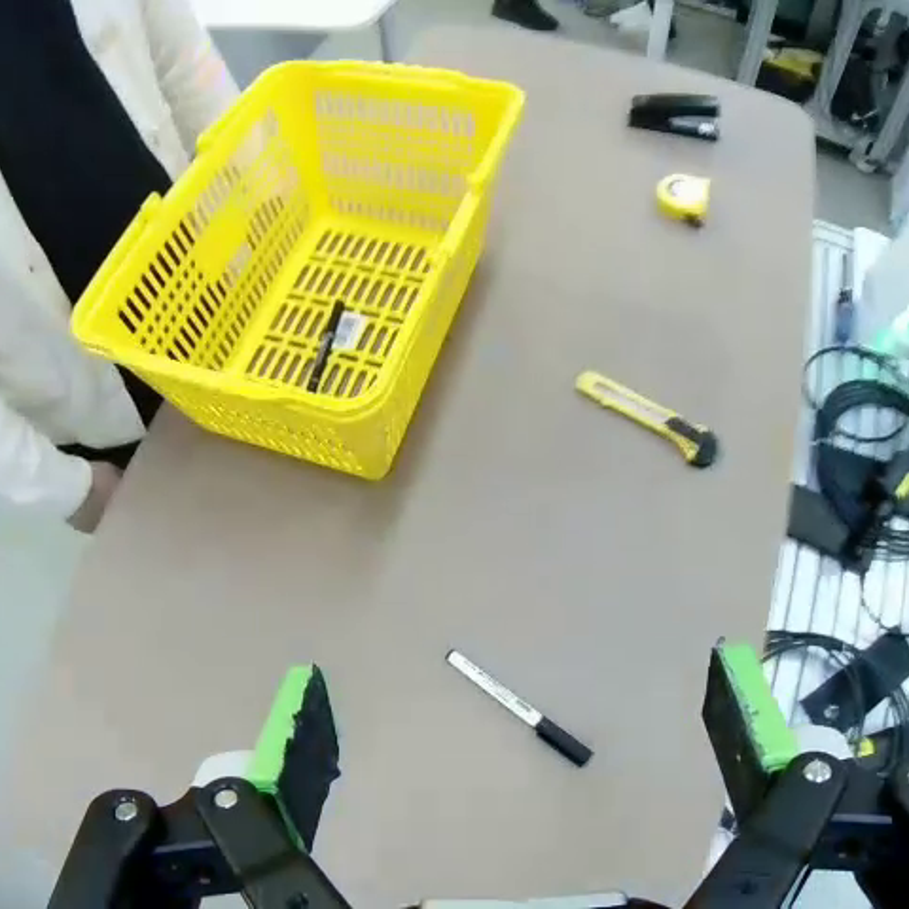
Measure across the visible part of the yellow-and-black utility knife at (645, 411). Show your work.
True span ≈ 14.1 cm
Opposite edges: (584, 371), (714, 456)
Apparent span = √((714 - 584)² + (456 - 371)²) = 155 px
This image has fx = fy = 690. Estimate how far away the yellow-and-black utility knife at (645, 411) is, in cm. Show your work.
Distance = focal length × true span / apparent span = 690 × 14.1 / 155 = 62.8 cm
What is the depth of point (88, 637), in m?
0.519
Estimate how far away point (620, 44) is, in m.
2.378
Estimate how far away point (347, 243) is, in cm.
69.5
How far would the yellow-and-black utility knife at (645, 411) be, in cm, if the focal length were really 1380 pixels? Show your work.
Distance = focal length × true span / apparent span = 1380 × 14.1 / 155 = 125.5 cm
